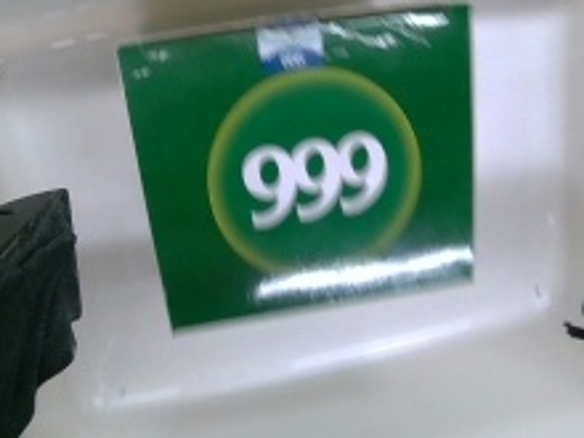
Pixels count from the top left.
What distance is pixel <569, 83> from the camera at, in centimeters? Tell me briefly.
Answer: Measured from the camera, pixel <569, 83> is 23.5 cm away.
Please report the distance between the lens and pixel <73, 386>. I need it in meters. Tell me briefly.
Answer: From the lens, pixel <73, 386> is about 0.239 m away.
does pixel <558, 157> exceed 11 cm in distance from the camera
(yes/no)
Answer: Yes
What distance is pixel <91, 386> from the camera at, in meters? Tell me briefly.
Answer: Measured from the camera, pixel <91, 386> is 0.240 m away.
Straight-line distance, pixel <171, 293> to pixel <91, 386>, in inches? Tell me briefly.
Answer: Measured in 3D, the distance from pixel <171, 293> to pixel <91, 386> is 4.7 in.
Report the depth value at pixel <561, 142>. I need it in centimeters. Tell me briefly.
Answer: Relative to the camera, pixel <561, 142> sits at a depth of 24.2 cm.
